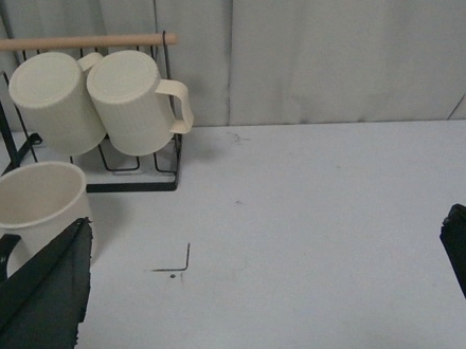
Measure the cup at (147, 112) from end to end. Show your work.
Real span ≈ 11.5 cm
Opposite edges: (119, 52), (163, 145)
Span in the image = √((163 − 119)² + (145 − 52)²) = 103 px
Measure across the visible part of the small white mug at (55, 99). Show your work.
Real span ≈ 11.3 cm
Opposite edges: (54, 52), (58, 151)
Span in the image = √((58 − 54)² + (151 − 52)²) = 99 px
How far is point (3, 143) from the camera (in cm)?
63.5
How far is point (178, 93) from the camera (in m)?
0.430
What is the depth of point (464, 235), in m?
0.092
